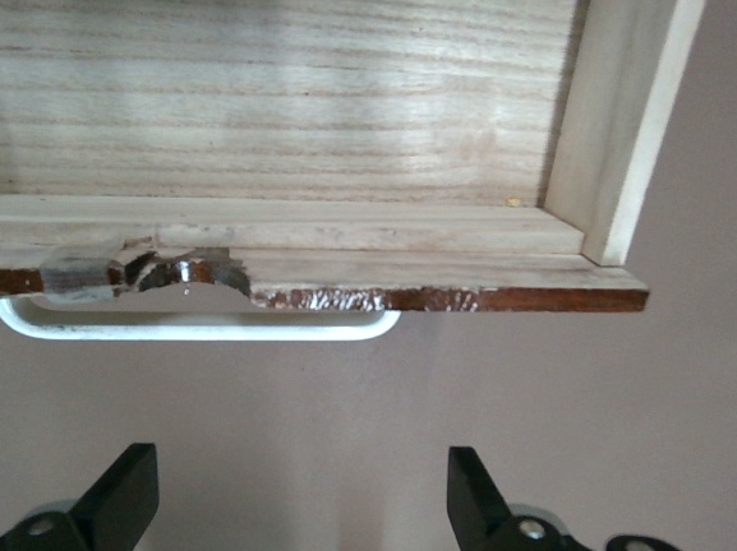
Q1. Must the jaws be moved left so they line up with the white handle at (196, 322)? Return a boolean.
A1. True

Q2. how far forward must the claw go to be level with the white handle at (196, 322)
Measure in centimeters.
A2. 5.2

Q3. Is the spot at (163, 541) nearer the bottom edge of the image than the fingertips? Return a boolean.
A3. True

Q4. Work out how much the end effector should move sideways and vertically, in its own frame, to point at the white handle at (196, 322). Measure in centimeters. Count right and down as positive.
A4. (-4.8, -4.4)

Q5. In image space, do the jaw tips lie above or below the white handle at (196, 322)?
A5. Below

